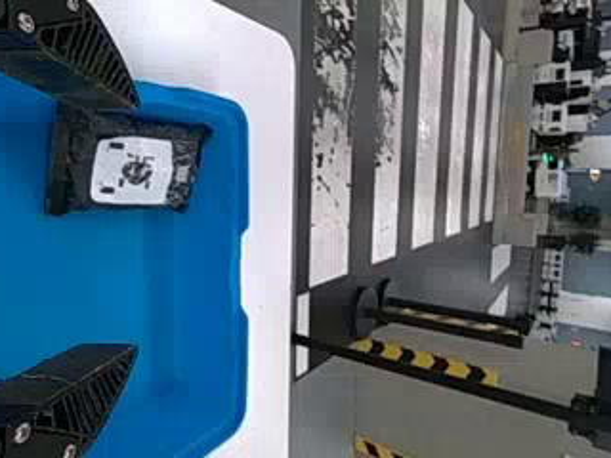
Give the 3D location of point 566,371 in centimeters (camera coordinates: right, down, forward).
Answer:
(139.6, 76.5, 225.9)

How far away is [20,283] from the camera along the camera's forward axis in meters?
0.292

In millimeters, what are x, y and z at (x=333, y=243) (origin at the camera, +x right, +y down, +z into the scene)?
(146, 77, 2237)

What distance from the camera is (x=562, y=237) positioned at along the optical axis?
11.367 m

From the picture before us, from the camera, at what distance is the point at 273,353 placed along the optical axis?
0.568 metres

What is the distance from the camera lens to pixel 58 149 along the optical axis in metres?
0.282

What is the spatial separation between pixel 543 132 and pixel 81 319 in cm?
957.3

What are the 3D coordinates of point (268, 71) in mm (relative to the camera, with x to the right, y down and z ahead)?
(-47, -197, 512)

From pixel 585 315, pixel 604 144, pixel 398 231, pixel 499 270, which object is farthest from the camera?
pixel 585 315

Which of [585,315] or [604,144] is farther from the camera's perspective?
[585,315]

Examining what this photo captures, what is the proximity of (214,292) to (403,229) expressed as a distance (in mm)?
2822

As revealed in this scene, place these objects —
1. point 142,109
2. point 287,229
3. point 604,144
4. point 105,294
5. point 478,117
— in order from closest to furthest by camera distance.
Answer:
point 142,109 → point 105,294 → point 287,229 → point 478,117 → point 604,144

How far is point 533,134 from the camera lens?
8592 millimetres

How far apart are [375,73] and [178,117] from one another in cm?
234.6

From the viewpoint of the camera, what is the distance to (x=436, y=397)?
2.348m

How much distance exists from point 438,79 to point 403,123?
2.780ft

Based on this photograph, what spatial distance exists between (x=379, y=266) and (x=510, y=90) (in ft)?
16.323

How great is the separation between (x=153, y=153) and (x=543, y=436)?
2.420 meters

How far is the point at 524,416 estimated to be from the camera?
210.8 cm

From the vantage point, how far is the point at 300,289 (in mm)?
2012

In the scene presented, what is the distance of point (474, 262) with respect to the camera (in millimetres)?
5276

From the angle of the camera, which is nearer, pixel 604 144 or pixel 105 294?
pixel 105 294

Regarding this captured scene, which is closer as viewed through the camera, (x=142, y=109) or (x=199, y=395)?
(x=142, y=109)
